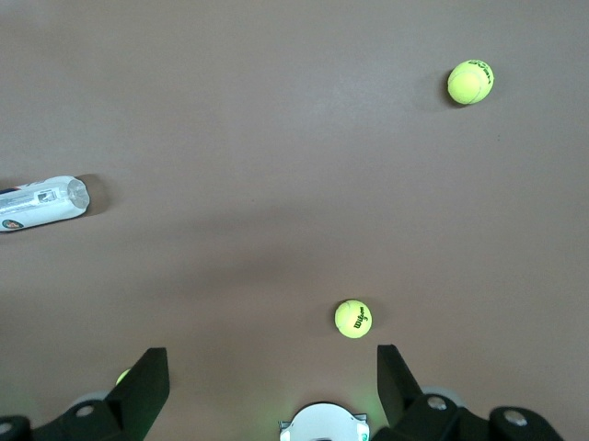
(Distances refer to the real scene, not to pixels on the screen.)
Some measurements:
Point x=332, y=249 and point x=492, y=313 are 342mm apart.
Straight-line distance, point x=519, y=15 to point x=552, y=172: 272mm.
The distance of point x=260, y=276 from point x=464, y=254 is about 389mm.
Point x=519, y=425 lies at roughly 91mm from the camera.
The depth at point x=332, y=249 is 676mm.
